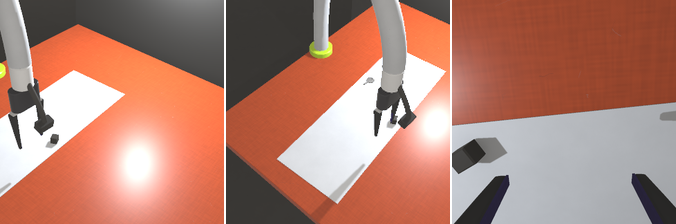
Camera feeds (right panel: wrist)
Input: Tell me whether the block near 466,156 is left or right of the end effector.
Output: left
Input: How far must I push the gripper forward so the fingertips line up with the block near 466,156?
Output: 6.9 cm
